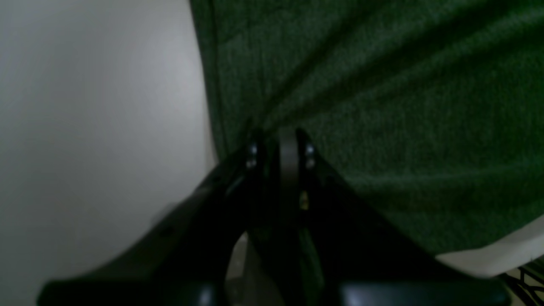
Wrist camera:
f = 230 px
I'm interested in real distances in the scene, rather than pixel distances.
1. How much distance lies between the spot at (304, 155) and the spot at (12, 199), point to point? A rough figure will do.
about 17 cm
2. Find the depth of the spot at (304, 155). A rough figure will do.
about 9 cm
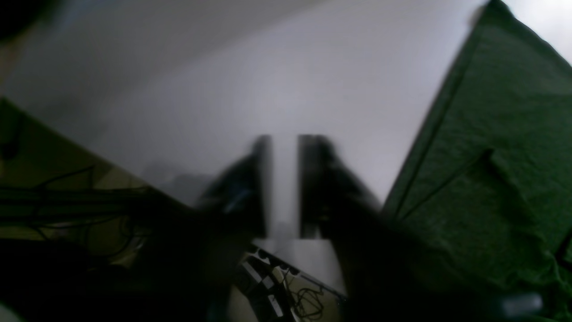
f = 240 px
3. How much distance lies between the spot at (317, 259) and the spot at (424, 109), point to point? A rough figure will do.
about 18 cm
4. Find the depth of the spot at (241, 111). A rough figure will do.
about 23 cm
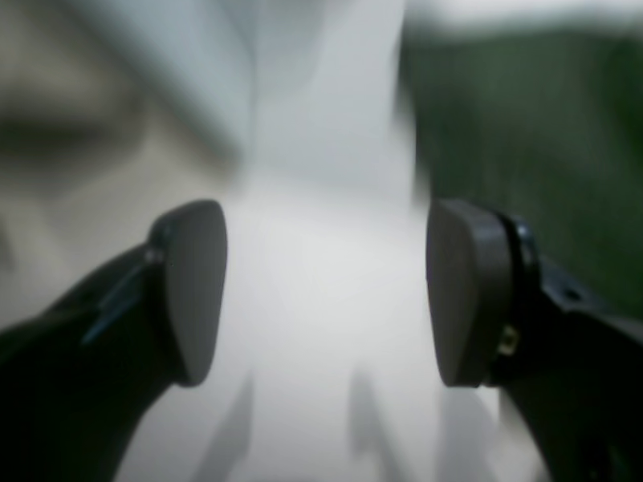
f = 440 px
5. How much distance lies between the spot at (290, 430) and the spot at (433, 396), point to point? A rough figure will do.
about 8 cm
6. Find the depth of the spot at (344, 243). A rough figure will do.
about 27 cm
